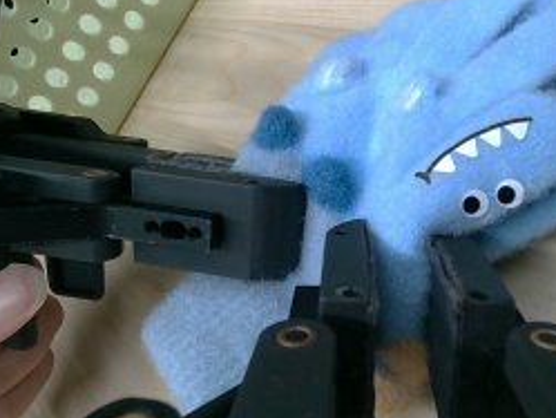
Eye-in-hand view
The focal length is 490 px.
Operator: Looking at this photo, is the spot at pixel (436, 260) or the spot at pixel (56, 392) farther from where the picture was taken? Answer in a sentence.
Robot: Comparing the spot at pixel (436, 260) with the spot at pixel (56, 392), the object at greater depth is the spot at pixel (56, 392).
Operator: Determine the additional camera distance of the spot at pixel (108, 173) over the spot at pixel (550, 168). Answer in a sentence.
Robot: The extra depth of the spot at pixel (108, 173) over the spot at pixel (550, 168) is 4.5 cm.
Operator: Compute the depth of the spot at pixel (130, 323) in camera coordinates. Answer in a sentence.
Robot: The range from the camera to the spot at pixel (130, 323) is 19.8 cm.
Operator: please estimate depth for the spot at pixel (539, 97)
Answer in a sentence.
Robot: Judging by eye, the spot at pixel (539, 97) is 7.8 cm from the camera.
